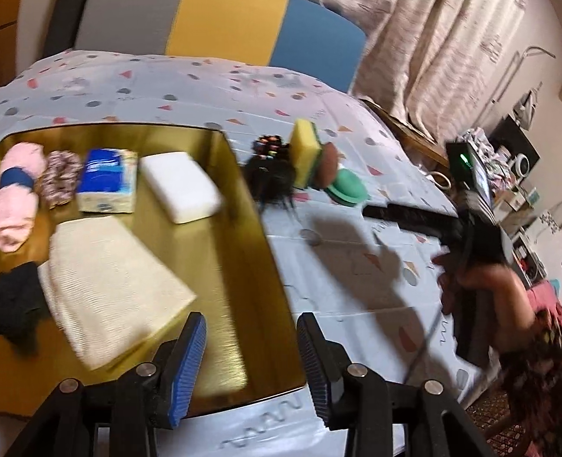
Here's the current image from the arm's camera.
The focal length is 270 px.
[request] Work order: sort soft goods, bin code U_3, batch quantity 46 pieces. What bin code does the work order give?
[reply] U_3
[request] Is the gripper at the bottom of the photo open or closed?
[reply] Open.
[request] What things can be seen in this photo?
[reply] A box, folded beige cloth, scrunchies, a blue and white pack, a white block, a green round item, a patterned table covering, a curtain, a hand holding a black device, and gripper fingers.
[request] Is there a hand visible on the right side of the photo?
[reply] Yes, there is.
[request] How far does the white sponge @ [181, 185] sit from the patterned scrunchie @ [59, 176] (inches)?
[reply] 5.1 in
